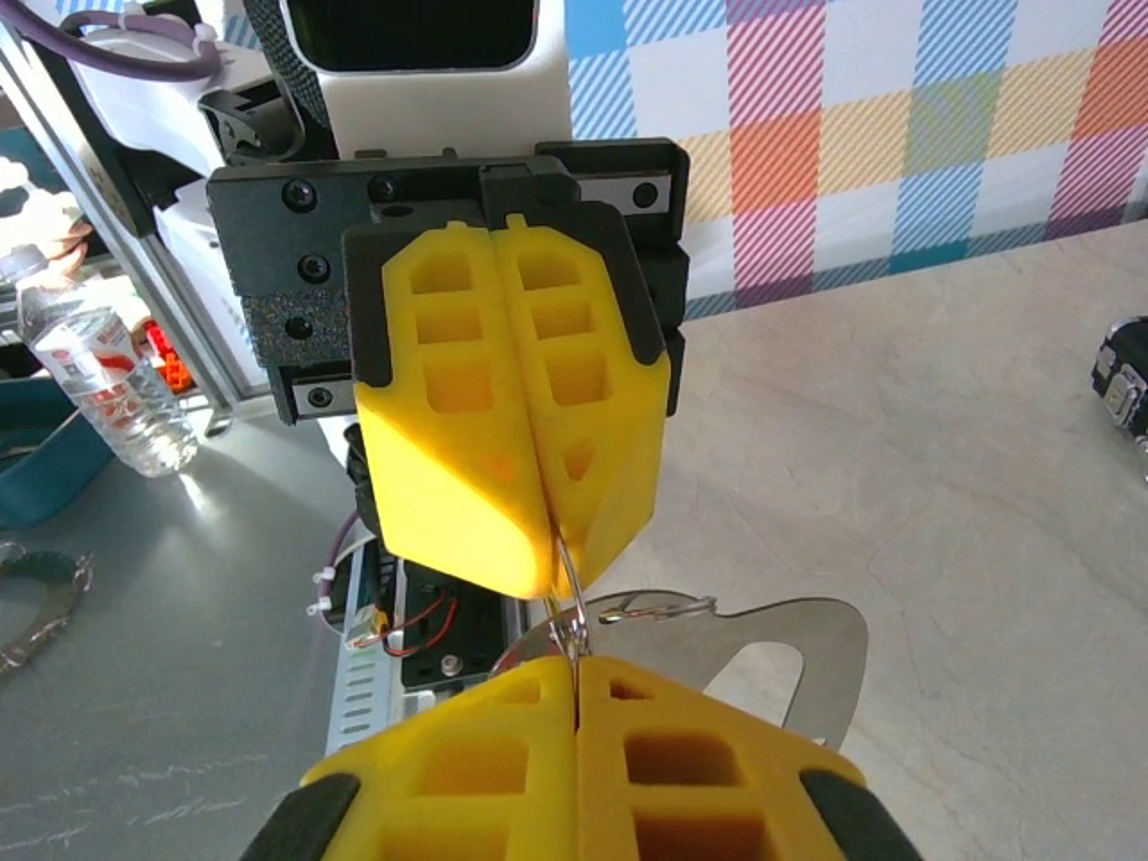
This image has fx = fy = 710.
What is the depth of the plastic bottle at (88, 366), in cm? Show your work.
Real size ≈ 7.0 cm
Endpoints: (63, 387), (128, 333)
Size in pixels = √((128 − 63)² + (387 − 333)²) = 85 px
Distance = focal length × real size ÷ size in pixels = 710 × 7.0 ÷ 85 = 58.5 cm
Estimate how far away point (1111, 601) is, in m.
0.416
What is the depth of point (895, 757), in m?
0.373
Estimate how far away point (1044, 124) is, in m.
0.696
